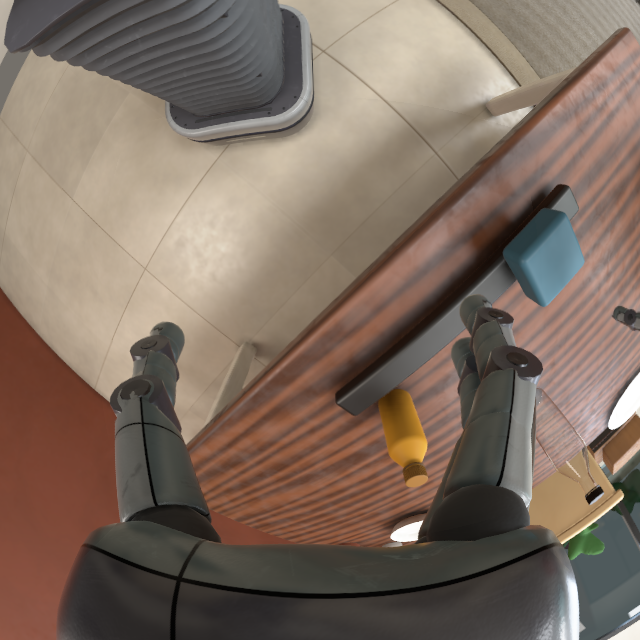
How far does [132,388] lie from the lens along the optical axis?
0.07 meters

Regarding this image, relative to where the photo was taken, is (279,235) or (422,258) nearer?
(422,258)

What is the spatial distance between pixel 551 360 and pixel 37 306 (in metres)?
2.46

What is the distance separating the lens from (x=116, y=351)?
1330 millimetres

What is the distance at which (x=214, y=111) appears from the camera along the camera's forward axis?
63.0cm

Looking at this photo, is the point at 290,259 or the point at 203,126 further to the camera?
the point at 290,259

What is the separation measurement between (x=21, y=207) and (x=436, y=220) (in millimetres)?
2107

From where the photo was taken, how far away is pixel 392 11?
629 millimetres

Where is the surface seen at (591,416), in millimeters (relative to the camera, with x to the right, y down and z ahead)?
(823, 293, 544)

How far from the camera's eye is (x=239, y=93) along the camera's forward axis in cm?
52.4

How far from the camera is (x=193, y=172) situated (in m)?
0.95

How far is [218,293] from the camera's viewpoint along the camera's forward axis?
118.1cm

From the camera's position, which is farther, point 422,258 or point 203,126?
point 203,126

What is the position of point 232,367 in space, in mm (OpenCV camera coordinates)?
(-351, 191, 1093)

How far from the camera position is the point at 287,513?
2.223 feet

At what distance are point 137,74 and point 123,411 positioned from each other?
57.7 centimetres

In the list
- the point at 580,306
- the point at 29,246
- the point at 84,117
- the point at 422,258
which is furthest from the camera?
the point at 29,246

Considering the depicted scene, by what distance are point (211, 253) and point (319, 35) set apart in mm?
1018

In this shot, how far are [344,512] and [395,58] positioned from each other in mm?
1572

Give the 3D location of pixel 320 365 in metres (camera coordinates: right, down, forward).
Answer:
(0.001, 0.072, 0.446)

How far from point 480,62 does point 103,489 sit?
9.320 feet

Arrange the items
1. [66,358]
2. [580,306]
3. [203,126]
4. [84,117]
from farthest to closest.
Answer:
[66,358]
[84,117]
[203,126]
[580,306]

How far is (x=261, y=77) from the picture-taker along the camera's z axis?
0.48m
